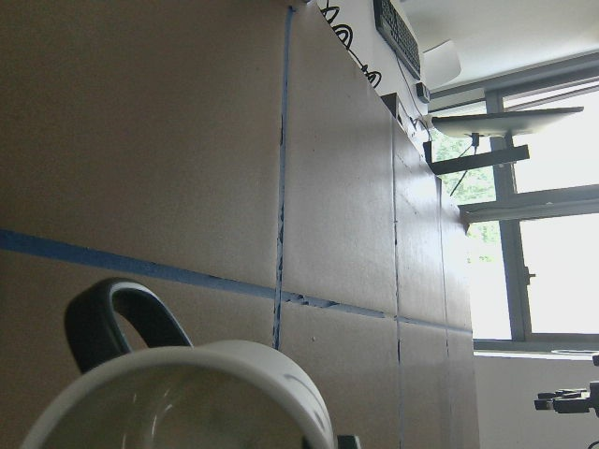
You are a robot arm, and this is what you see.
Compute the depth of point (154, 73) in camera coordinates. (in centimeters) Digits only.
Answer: 32.0
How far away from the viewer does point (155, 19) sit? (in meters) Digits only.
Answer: 0.325
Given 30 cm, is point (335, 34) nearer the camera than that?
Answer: no
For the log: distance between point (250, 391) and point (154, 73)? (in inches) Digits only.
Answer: 9.6
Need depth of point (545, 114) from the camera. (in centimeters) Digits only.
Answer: 102.7
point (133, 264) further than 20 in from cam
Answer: no
